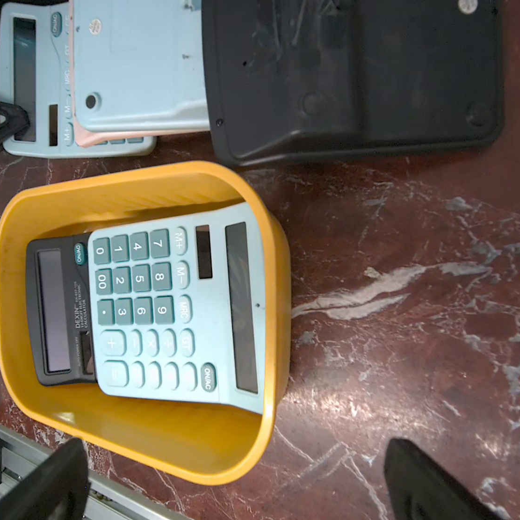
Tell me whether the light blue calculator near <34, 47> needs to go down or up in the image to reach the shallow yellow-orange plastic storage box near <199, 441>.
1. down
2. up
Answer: 1.
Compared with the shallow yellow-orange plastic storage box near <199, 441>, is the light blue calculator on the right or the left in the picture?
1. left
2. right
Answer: 1.
